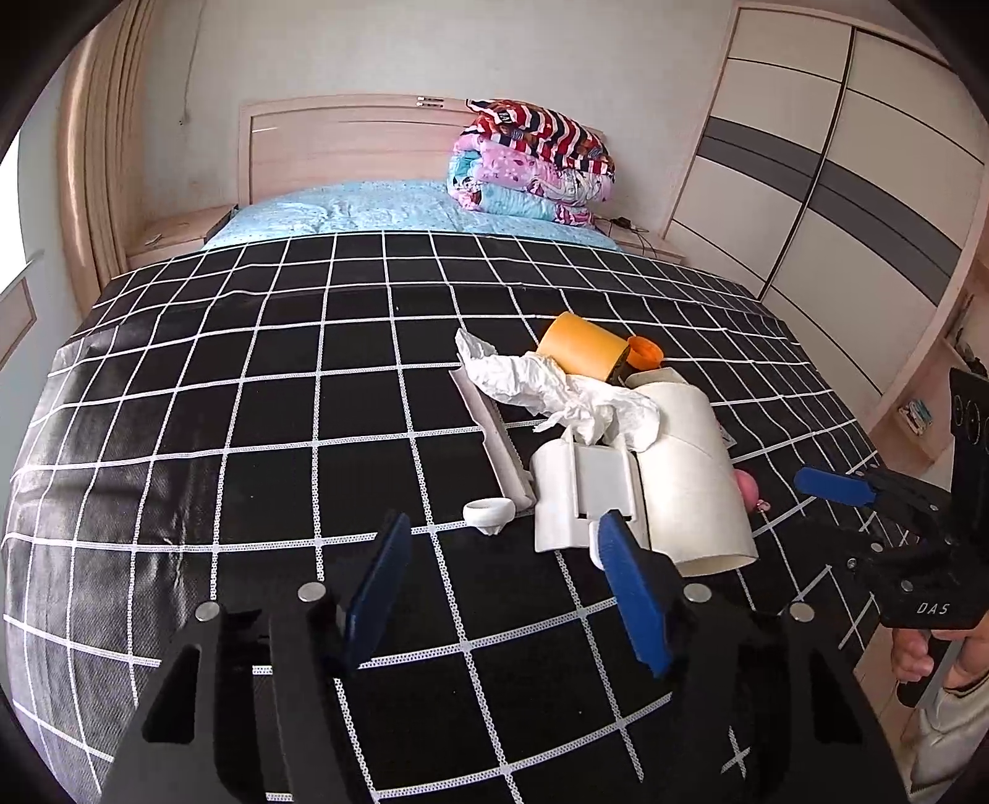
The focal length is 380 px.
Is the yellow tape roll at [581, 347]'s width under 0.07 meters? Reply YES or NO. YES
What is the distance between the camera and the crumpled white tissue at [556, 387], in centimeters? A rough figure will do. Depth: 18 centimeters.
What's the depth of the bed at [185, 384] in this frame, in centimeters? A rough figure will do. I'd say 17 centimeters.
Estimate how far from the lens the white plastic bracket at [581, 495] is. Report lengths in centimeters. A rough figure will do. Maybe 16 centimeters.
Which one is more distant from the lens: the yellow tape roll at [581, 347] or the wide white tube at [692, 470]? The farther one is the yellow tape roll.
